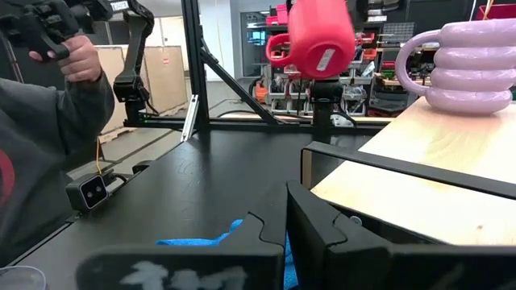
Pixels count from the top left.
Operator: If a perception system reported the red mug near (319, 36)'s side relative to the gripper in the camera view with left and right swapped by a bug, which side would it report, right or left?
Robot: Left.
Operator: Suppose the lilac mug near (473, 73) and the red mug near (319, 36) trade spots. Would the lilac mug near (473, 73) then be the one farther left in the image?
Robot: Yes.
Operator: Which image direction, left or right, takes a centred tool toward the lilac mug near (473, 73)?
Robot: Right.
